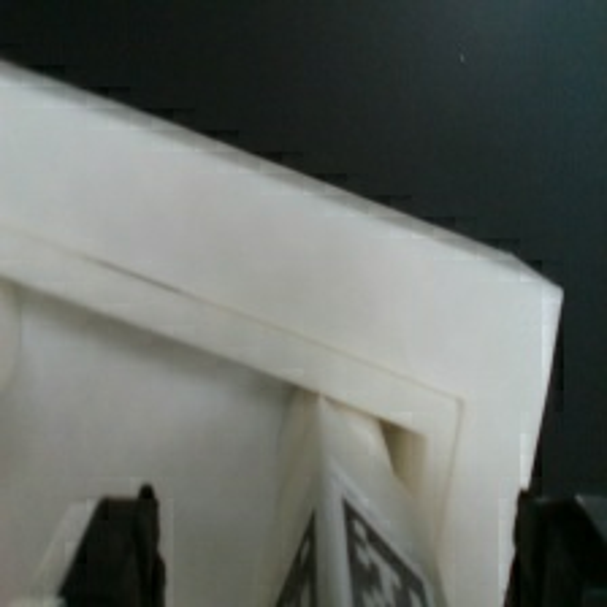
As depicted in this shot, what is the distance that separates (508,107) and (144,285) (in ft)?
0.345

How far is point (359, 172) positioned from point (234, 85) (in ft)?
0.129

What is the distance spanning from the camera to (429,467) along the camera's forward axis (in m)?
0.110

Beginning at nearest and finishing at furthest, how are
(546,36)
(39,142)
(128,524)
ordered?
(128,524), (39,142), (546,36)

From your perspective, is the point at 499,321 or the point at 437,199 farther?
the point at 437,199

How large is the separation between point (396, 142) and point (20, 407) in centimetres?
12.4

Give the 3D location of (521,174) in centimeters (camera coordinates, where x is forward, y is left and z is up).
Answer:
(12.9, -6.4, 2.1)

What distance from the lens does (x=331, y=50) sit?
12.4 centimetres

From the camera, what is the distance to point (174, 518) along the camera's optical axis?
0.137m

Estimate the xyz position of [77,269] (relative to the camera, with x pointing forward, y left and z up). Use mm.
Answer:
(103, 55, 4)

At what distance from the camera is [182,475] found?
135 mm

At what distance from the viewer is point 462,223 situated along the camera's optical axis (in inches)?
5.12

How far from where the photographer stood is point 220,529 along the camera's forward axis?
138 mm

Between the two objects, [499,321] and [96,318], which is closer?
[499,321]

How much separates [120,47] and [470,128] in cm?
10.2

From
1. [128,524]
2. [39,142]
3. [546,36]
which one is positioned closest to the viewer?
[128,524]

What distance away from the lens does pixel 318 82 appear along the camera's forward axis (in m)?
0.125

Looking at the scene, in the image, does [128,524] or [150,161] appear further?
[150,161]

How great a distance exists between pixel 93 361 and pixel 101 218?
0.131ft

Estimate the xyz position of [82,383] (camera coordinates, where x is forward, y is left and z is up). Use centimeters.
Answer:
(13.1, 6.9, -1.5)

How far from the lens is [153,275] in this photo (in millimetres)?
103

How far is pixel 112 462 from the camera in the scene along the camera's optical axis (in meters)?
0.135
